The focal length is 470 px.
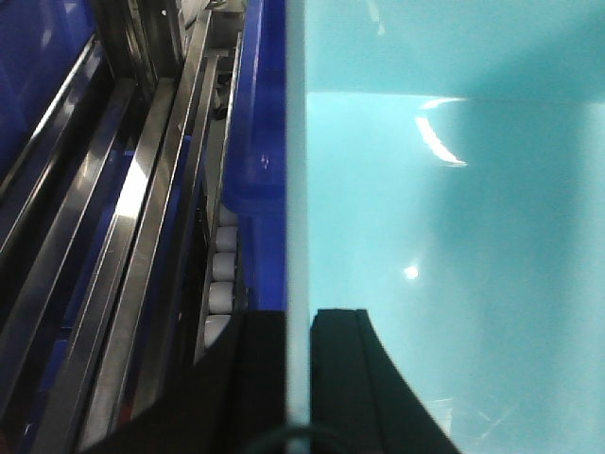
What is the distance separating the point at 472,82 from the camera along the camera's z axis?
23.6 centimetres

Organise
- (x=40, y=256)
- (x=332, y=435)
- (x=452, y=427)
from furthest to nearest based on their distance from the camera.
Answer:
(x=40, y=256)
(x=452, y=427)
(x=332, y=435)

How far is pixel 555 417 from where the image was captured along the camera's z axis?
0.20 meters

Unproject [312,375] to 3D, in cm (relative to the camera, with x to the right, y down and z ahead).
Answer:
(0.4, 3.0, 8.3)

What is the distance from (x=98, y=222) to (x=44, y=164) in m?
0.10

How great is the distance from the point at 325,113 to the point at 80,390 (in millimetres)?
288

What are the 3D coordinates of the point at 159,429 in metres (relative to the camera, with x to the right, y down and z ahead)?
(-0.019, 0.033, 0.069)

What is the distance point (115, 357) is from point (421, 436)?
371 mm

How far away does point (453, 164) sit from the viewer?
0.736 ft

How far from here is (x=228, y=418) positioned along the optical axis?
0.252ft

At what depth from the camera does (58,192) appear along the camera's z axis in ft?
1.67

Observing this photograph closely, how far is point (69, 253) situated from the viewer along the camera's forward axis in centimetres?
44.9

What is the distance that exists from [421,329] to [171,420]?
0.16 m

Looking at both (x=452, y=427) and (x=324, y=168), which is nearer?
(x=452, y=427)

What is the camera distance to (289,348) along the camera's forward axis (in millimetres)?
86

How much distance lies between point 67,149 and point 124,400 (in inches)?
12.62

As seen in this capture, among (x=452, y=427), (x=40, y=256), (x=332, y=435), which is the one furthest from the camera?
(x=40, y=256)

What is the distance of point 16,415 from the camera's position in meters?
0.35

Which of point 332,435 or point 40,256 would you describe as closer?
point 332,435

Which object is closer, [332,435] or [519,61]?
[332,435]

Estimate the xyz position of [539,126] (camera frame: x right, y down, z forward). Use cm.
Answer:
(12.2, -3.9, 23.0)

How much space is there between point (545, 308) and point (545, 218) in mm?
40

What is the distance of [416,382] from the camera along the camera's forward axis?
206 mm
